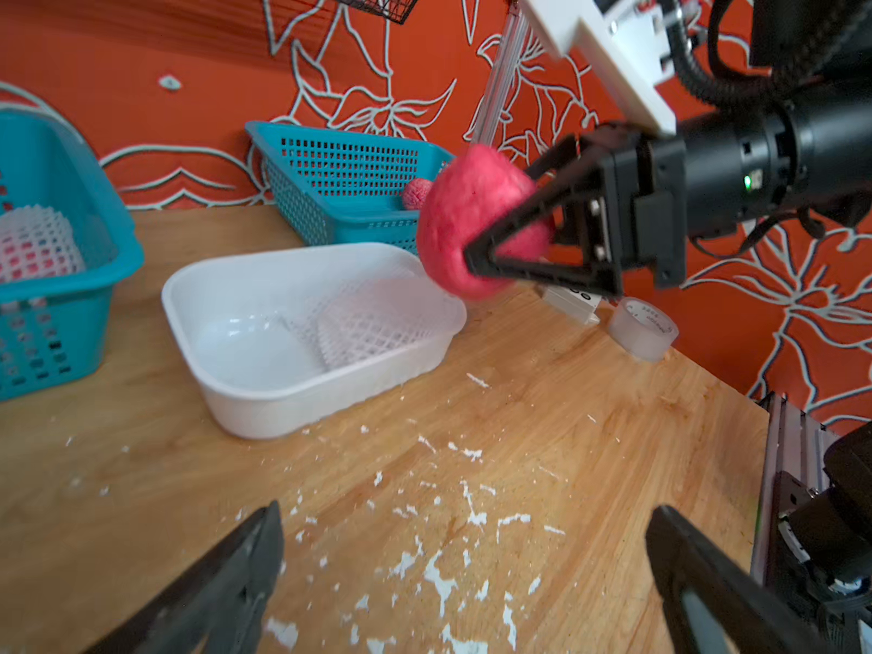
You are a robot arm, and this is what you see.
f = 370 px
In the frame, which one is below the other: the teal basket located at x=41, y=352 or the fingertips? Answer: The fingertips
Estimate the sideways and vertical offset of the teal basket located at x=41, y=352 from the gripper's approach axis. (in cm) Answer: Left: 27.8 centimetres; down: 4.0 centimetres
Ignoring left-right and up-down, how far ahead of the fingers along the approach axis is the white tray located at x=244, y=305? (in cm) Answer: Approx. 25.7 centimetres
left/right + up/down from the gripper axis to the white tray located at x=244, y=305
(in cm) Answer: Left: 21.4 centimetres; down: 6.2 centimetres
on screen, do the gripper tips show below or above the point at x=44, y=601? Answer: Above
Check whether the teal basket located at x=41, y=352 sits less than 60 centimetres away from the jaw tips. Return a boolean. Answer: True
